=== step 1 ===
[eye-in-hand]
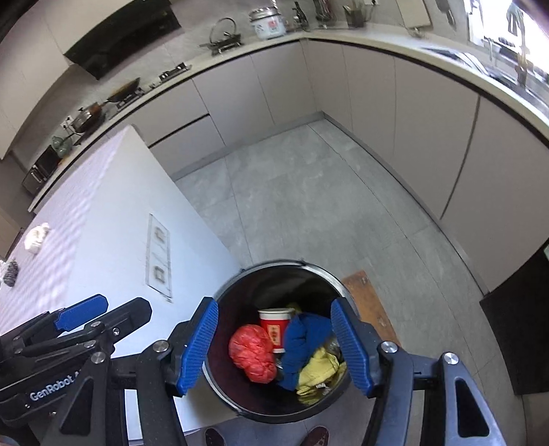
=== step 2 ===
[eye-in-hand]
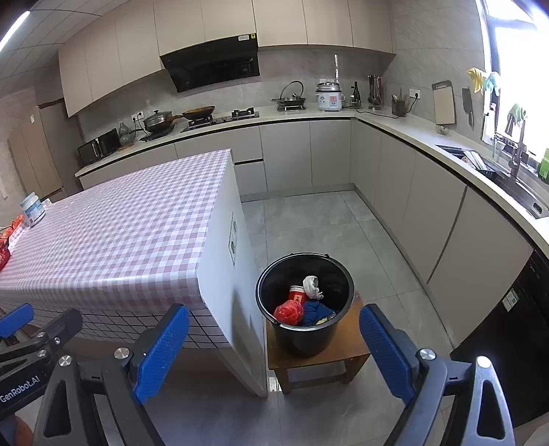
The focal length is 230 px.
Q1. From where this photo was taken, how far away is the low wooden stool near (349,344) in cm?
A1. The depth is 60.7 cm.

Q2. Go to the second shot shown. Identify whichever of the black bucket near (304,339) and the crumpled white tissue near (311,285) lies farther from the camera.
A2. the crumpled white tissue

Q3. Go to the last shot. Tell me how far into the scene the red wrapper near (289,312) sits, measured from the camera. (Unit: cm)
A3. 54.3 cm, roughly.

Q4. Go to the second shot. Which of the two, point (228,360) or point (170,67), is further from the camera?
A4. The more distant is point (170,67).

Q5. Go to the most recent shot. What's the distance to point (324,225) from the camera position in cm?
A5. Roughly 184.6 cm from the viewpoint.

